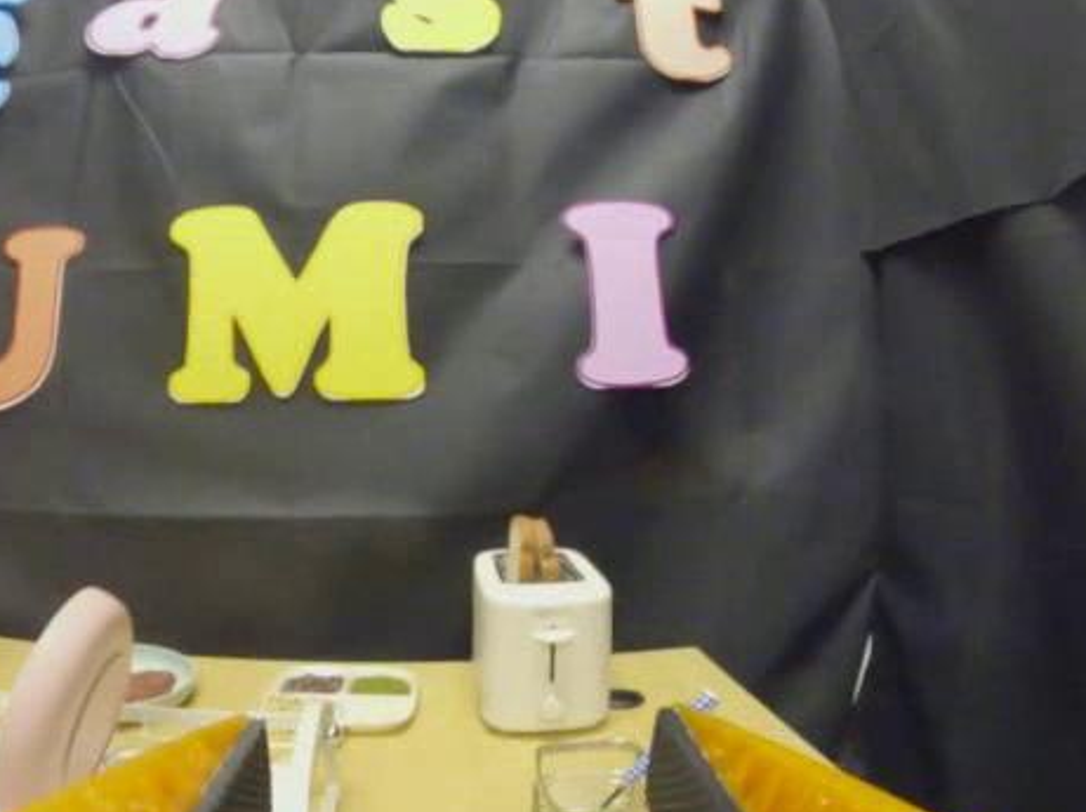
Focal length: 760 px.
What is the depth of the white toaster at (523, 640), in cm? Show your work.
Real size: about 12.5 cm
Edges: (472, 640), (608, 640)
Size in pixels = 608 - 472 = 136 px
Depth = focal length * real size / size in pixels = 760 * 12.5 / 136 = 69.9 cm
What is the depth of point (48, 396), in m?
0.931
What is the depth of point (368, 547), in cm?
98.3
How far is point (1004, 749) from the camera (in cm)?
67.9
